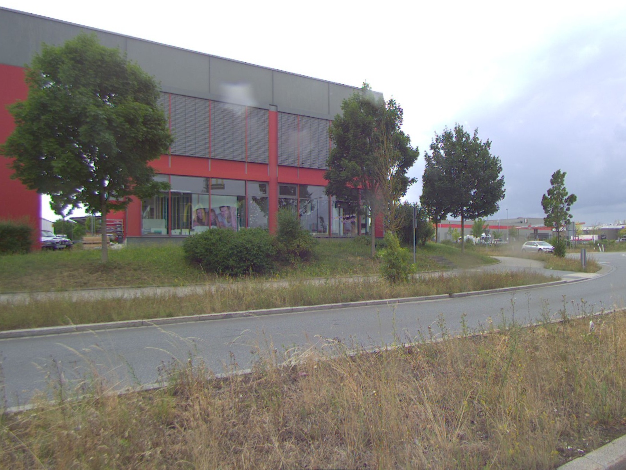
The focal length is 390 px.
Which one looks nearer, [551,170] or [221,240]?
[221,240]

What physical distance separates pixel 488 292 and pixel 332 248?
395 inches

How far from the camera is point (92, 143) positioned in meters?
12.6

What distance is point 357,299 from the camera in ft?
33.2

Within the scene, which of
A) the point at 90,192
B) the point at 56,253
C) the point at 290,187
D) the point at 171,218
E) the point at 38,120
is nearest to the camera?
the point at 38,120

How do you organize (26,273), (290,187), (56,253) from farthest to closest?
(290,187) > (56,253) > (26,273)

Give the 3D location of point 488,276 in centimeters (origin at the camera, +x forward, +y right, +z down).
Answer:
(1306, 613, 140)

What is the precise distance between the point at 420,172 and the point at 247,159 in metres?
11.5

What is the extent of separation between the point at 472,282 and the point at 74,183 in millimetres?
13908

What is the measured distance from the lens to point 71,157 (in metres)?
12.8

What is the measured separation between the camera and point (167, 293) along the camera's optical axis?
1017 centimetres

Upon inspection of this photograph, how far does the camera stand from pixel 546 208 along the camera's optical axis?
1044 inches

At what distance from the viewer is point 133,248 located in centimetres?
1799

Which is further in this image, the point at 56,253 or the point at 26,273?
the point at 56,253

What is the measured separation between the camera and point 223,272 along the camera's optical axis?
15666 mm

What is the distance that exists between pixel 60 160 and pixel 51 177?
5.42 feet

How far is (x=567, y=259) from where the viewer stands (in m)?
21.8

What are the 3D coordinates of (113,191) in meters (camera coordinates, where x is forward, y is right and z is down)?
(15.16, -7.54, -1.57)

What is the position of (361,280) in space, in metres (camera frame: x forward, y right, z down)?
(10.82, 1.39, 1.22)

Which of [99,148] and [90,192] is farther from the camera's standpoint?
[90,192]

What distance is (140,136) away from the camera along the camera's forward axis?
1395 centimetres

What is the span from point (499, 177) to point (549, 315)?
18.2 m

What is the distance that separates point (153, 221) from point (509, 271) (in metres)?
19.1
